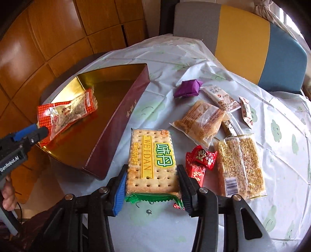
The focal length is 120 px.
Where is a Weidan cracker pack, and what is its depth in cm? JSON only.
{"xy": [153, 159], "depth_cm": 11.0}
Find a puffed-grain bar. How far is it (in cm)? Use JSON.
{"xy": [241, 165], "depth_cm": 13.1}
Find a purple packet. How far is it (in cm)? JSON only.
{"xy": [187, 88], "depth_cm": 23.2}
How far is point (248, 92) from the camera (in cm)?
23.8
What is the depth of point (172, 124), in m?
0.200
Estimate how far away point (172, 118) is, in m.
0.220
